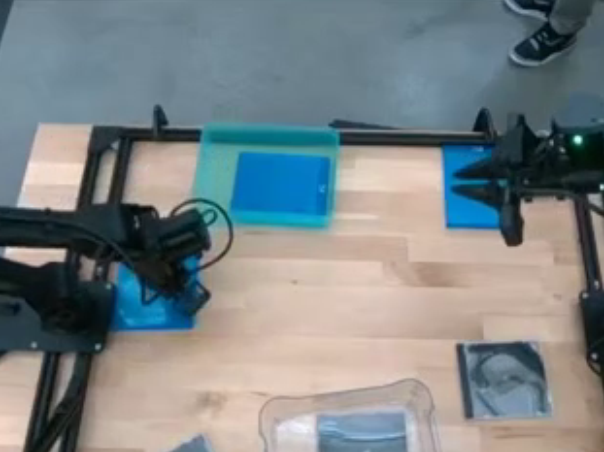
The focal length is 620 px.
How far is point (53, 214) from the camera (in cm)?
77.7
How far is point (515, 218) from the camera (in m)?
0.769
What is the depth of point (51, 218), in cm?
77.3
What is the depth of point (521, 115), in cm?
83.3
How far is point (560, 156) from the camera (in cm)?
77.9
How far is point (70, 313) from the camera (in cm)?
92.8
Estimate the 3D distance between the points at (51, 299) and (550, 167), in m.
0.714
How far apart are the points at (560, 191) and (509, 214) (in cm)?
7.6
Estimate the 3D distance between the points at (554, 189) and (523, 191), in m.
0.039
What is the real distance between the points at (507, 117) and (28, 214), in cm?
62.9
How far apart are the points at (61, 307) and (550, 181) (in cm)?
71.2
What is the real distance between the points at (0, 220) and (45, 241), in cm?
5.8
